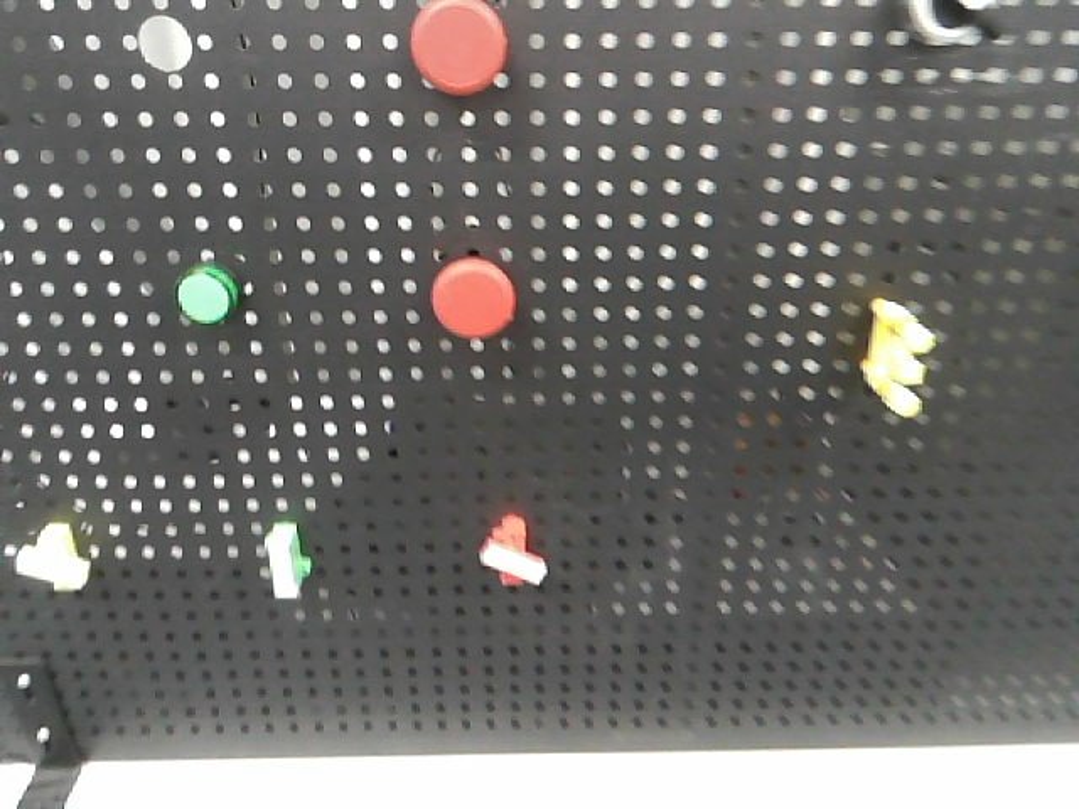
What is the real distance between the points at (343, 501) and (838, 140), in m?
0.314
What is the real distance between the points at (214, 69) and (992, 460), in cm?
44.6
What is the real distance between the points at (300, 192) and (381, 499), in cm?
17.1
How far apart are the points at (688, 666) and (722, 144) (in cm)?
32.0
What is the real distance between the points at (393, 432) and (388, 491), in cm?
3.7
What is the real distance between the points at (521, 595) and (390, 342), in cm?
17.7
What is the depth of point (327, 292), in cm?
40.7
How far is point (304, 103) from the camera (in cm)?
37.0
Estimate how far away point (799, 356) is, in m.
0.433
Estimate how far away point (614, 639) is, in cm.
51.4
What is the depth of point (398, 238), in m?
0.397
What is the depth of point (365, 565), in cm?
48.1
